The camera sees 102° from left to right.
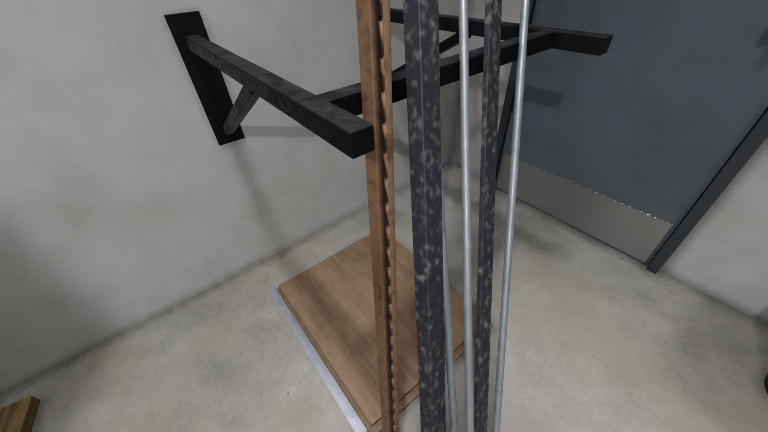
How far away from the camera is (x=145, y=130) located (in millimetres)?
1042

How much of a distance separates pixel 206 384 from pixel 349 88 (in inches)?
47.65

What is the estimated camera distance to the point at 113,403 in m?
1.12

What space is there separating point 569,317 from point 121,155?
1.78 m

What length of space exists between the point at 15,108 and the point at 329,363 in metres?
1.21

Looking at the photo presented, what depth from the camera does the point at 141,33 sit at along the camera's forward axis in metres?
0.92

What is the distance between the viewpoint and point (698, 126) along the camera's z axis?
112.5 centimetres

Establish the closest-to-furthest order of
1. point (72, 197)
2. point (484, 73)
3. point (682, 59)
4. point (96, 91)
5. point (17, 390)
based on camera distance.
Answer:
point (484, 73) < point (96, 91) < point (72, 197) < point (682, 59) < point (17, 390)

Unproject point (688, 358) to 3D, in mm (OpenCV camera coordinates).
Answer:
(1124, 526, 1150)

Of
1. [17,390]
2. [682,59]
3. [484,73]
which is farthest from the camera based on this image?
[17,390]

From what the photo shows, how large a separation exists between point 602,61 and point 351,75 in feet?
3.43

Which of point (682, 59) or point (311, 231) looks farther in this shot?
point (311, 231)

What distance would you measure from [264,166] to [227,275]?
0.59 meters

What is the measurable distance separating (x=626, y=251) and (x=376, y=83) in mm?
1616

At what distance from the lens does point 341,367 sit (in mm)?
1150

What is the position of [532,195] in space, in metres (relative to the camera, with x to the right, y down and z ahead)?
(0.858, -0.118, 1.800)

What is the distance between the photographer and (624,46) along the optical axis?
1191 millimetres

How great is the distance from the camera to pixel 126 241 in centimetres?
117.2

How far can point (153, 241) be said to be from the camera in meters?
1.23

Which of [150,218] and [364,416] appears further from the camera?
[150,218]

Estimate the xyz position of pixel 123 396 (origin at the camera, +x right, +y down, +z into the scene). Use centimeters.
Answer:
(-95.2, 66.0, 113.8)

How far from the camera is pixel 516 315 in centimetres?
131.5

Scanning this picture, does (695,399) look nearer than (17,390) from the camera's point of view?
Yes
